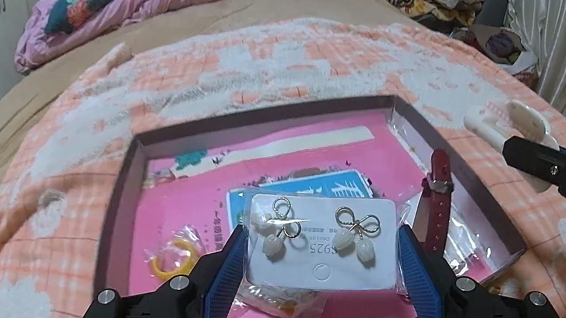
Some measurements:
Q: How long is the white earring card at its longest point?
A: About 2.4 inches
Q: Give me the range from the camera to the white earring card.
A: About 4.1 inches
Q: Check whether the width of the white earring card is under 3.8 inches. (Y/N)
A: Y
